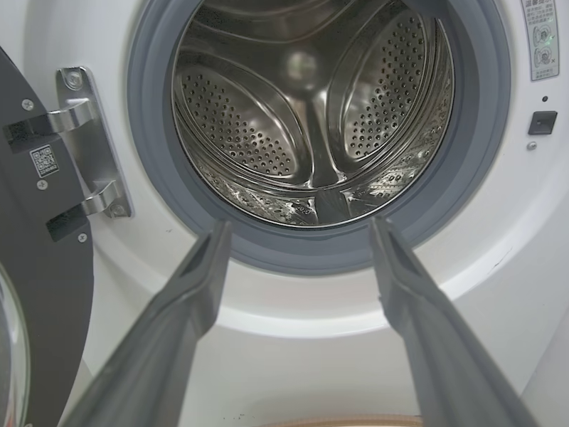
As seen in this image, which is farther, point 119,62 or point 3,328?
point 119,62

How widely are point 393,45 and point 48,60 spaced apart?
561 millimetres

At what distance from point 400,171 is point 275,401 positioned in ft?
1.51

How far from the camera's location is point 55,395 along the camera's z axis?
30.2 centimetres

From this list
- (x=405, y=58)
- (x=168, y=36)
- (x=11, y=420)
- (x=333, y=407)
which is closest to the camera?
(x=11, y=420)

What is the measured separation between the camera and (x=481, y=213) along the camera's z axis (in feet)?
1.21

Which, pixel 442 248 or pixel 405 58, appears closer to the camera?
pixel 442 248

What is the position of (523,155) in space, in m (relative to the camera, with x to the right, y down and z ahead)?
(0.237, -0.058, 0.333)

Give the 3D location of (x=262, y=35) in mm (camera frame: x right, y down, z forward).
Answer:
(-38, -311, 616)

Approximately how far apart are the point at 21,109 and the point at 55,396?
23.0 centimetres

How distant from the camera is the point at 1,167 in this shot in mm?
244

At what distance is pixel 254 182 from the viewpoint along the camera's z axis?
77.7 centimetres

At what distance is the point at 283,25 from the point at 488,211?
18.13 inches

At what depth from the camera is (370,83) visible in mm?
676

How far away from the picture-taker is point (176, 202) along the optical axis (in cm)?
36.3

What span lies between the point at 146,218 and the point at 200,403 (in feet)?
0.98

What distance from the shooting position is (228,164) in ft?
2.52

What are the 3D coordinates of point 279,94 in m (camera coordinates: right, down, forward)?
(-0.010, -0.229, 0.678)

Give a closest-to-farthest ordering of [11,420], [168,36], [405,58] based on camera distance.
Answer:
[11,420] < [168,36] < [405,58]

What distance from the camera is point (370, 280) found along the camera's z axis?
1.370 ft

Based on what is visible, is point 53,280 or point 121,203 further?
point 121,203

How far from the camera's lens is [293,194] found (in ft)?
2.56

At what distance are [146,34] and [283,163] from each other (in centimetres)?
49.4
